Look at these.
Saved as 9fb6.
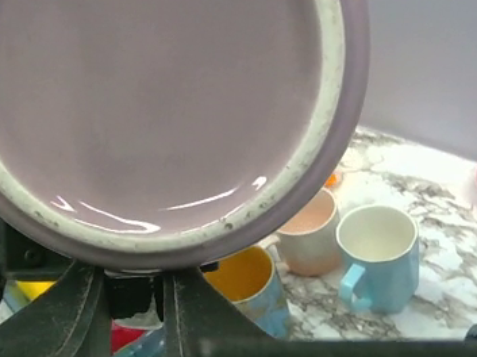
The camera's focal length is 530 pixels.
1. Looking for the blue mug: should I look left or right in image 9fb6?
right
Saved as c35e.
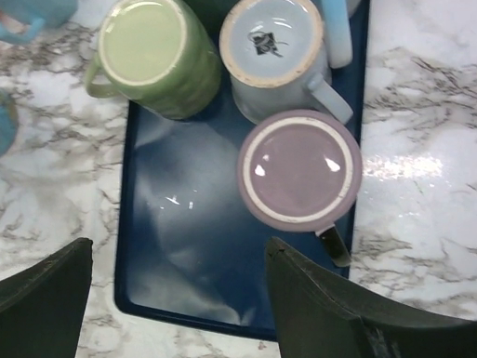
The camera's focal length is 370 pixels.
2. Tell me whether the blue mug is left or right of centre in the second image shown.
left
